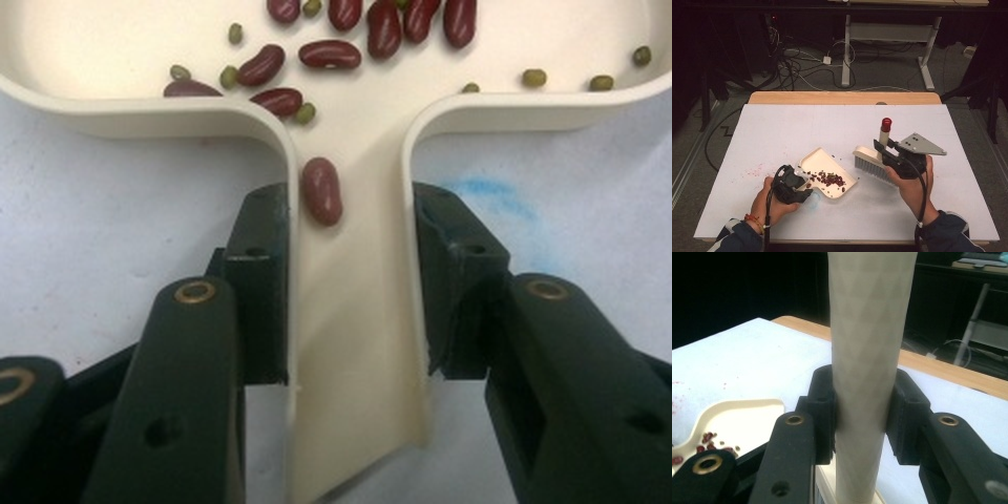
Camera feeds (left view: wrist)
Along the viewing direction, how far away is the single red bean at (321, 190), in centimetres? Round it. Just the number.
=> 10
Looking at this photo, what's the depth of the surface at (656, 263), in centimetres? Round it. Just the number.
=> 12
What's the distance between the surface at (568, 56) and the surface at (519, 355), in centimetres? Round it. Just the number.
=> 9
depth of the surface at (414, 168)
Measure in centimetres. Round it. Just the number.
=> 11
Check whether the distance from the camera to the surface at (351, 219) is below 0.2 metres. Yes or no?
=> Yes.
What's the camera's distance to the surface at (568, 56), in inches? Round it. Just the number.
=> 4
